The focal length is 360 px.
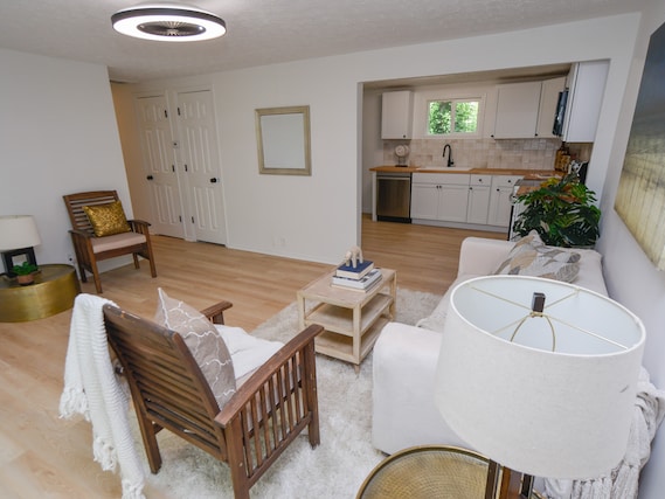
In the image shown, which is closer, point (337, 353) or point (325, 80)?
point (337, 353)

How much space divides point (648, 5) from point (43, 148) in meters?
5.02

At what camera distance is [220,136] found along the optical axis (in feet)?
15.2

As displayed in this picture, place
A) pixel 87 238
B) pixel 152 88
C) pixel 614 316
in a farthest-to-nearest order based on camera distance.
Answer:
pixel 152 88 → pixel 87 238 → pixel 614 316

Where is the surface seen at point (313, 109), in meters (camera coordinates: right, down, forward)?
(-0.21, -1.55, 3.94)

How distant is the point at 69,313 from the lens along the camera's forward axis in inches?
121

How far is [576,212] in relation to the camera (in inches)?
98.3

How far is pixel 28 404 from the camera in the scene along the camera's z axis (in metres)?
2.03

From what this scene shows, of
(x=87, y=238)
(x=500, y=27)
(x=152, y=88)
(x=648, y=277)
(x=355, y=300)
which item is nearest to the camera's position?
(x=648, y=277)

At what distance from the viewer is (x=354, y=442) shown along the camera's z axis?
175 cm

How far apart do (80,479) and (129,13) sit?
2420mm

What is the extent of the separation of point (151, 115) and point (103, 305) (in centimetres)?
484

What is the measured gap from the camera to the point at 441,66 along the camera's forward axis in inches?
128

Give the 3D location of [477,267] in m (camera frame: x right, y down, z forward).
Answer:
(1.09, 0.13, 2.71)

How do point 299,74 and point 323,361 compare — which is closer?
point 323,361

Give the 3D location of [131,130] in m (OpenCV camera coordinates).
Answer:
(-3.08, -1.82, 5.40)

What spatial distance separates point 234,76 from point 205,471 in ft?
13.6

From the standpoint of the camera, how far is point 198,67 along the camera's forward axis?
159 inches

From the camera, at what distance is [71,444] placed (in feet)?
5.80

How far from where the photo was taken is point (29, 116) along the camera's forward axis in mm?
3334

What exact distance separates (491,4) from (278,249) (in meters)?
3.33

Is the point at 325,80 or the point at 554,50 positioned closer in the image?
the point at 554,50

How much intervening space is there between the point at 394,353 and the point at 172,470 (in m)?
1.16
